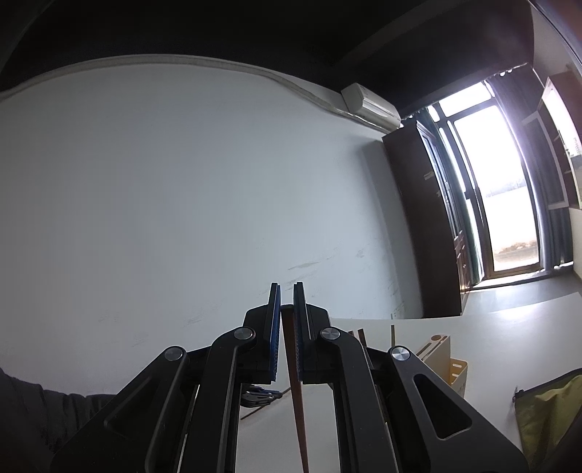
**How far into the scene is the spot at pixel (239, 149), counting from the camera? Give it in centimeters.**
roughly 105.0 cm

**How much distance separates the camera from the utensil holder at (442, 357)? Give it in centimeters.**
roughly 22.4 cm

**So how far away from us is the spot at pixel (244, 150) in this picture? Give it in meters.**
roughly 1.063 m

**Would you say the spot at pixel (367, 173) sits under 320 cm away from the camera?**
yes

